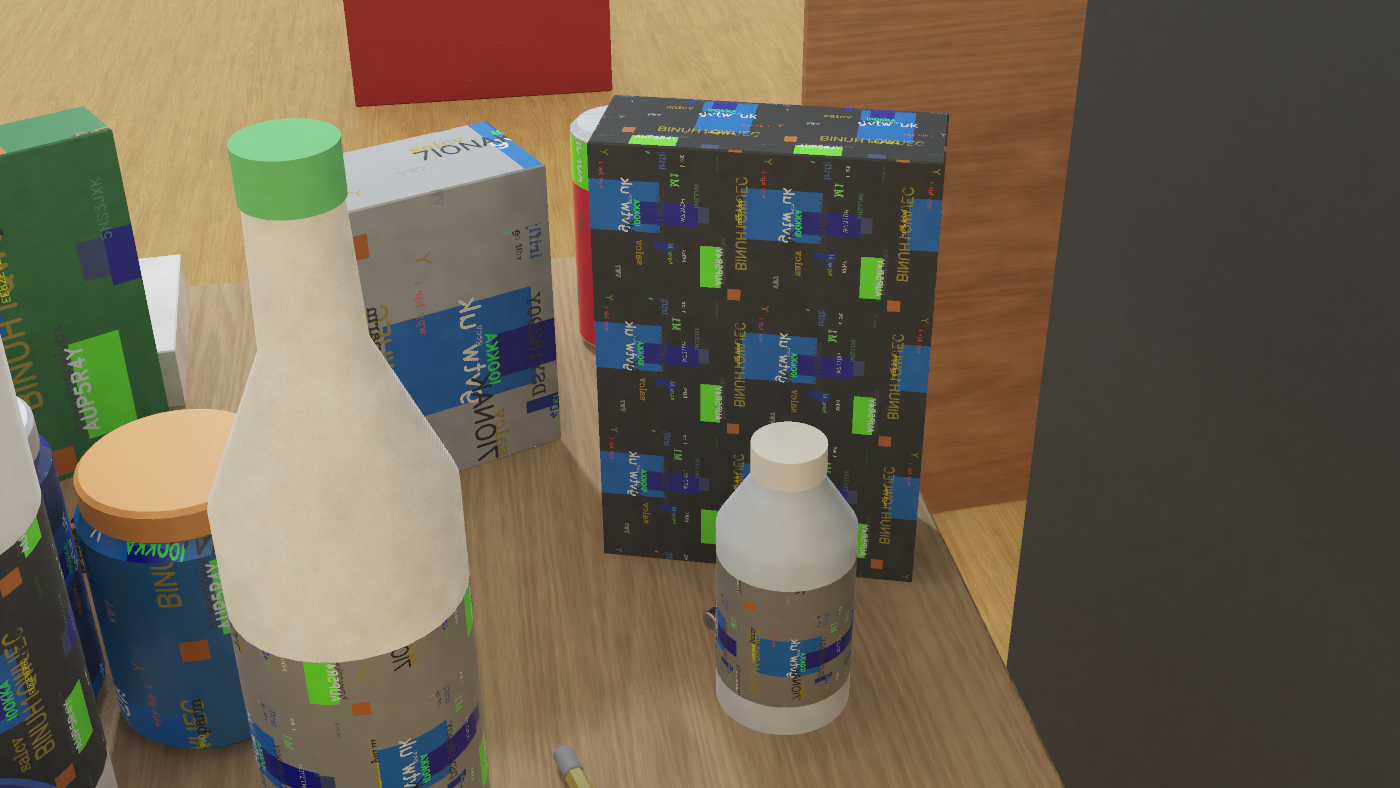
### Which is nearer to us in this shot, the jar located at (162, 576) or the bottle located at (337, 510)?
It's the bottle.

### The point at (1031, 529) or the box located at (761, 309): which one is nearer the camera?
It looks like the box located at (761, 309) is nearer.

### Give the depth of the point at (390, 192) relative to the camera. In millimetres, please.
Looks like 758 millimeters.

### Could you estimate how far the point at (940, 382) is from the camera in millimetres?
It's 2244 millimeters away.

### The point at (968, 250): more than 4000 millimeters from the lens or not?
no

